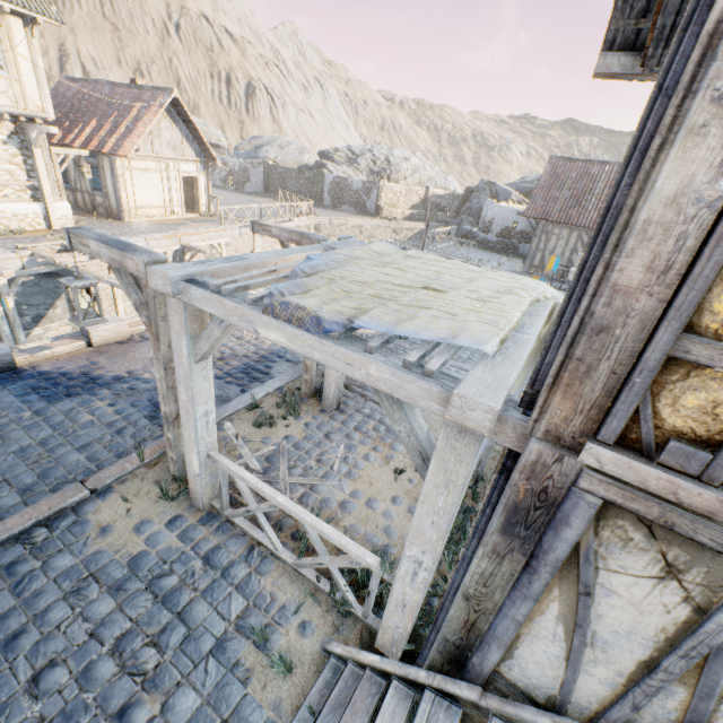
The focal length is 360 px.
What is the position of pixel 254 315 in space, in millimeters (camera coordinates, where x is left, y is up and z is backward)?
(824, 353, -2789)

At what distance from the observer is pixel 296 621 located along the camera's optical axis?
3609 mm

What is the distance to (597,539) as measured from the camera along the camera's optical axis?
5.98ft

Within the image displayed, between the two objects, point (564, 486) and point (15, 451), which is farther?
point (15, 451)

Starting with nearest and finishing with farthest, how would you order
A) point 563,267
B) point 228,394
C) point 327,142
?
point 228,394, point 563,267, point 327,142

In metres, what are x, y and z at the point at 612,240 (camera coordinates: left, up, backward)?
(-0.98, 0.47, -1.41)

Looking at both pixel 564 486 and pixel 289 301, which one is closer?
pixel 564 486

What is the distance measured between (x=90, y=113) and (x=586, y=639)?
84.0 feet

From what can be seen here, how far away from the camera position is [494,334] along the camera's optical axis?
2.59 metres

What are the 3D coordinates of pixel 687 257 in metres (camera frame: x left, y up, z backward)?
(-1.19, 0.38, -1.31)

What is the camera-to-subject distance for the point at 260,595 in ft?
12.4

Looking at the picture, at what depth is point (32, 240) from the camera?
13.4m

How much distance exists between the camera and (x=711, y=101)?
1.16m

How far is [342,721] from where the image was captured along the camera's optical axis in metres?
2.77

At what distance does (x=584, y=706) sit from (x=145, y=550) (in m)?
4.18

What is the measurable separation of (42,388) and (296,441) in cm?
448

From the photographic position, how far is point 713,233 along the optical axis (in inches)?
48.8

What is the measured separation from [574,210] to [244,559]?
69.9 feet

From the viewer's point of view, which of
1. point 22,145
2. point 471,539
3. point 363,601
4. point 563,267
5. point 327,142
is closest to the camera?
point 471,539

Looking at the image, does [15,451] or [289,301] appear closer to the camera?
[289,301]

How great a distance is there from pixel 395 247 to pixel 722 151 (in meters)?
4.17

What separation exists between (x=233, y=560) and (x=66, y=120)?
23.9 metres

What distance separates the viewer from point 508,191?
34.4 metres
